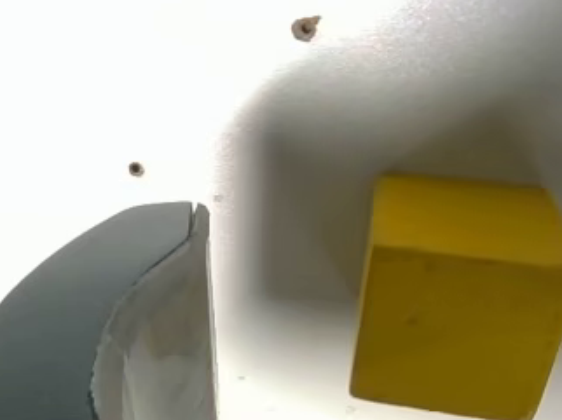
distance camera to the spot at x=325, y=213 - 7 inches.
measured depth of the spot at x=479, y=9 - 6 inches.
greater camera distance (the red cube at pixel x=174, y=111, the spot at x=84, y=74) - Red cube not visible.
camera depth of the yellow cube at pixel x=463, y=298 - 6 inches.
